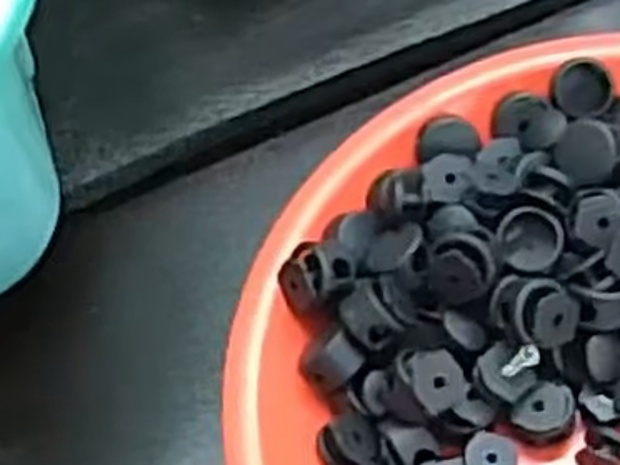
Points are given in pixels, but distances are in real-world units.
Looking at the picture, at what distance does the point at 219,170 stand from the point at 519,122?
0.094m

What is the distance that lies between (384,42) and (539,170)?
0.082m

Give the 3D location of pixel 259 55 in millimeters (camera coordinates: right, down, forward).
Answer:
(-13, -51, 358)

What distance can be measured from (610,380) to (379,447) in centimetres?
5.9

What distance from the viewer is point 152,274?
35.4 cm

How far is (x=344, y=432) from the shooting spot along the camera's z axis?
0.279 metres

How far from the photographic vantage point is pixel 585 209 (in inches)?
11.27

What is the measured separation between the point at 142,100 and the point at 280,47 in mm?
43

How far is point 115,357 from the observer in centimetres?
35.4

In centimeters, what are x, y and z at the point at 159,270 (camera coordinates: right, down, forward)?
(-4.3, 1.2, 35.4)

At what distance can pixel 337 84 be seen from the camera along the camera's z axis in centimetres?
35.0

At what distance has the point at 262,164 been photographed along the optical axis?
14.06 inches

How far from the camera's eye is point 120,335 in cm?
35.5

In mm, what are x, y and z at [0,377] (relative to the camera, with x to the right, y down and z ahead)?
(-89, 44, 359)

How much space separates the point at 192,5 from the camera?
37.5 cm

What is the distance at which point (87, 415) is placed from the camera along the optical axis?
1.158 feet
